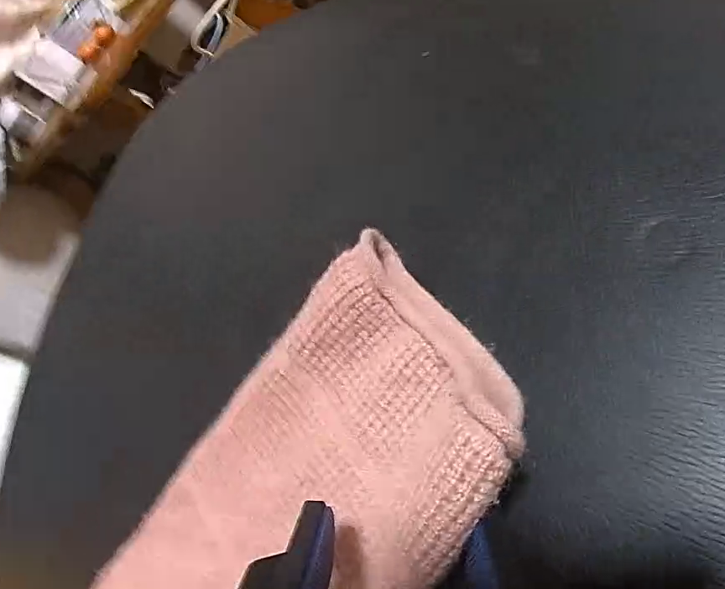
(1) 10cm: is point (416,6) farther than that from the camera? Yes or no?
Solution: yes
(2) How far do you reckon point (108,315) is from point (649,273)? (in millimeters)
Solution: About 303mm.
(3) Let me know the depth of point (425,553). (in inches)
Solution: I'd say 4.5in.
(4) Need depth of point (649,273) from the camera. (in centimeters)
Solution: Approximately 12.2cm.
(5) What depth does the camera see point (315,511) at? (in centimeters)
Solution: Somewhere near 10.8cm.
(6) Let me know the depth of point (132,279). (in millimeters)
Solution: It's 302mm away.
